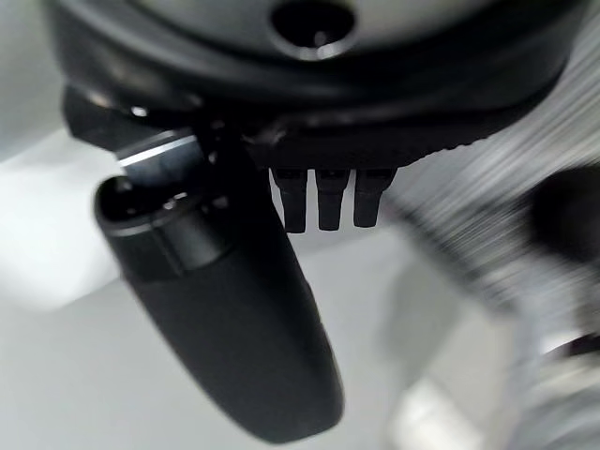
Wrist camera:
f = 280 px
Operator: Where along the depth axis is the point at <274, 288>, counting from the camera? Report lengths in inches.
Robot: 2.9 inches
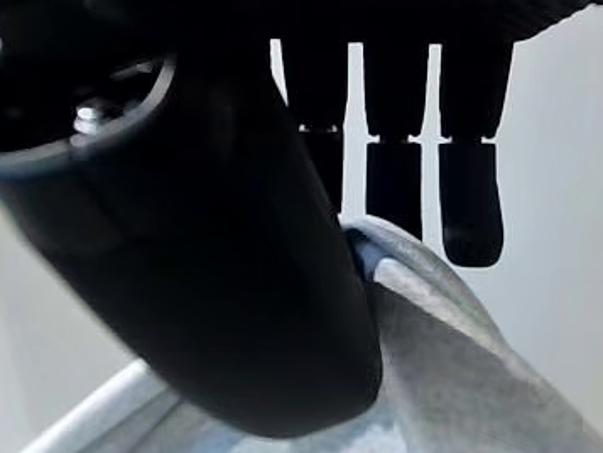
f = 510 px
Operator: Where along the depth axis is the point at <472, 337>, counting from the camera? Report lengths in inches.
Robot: 3.6 inches
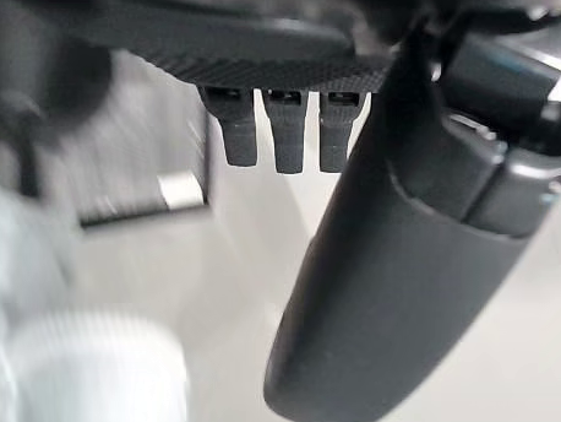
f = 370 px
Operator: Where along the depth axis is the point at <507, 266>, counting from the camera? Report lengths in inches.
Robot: 2.3 inches
